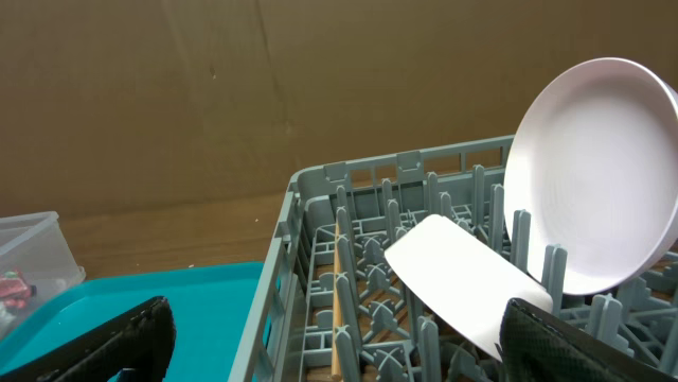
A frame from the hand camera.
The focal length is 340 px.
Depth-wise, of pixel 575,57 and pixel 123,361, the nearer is pixel 123,361.
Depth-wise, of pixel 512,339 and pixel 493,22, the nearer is pixel 512,339.
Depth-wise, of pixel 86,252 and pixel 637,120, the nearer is pixel 637,120.
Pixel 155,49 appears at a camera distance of 55.5cm.
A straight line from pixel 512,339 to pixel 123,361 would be 9.4cm long.
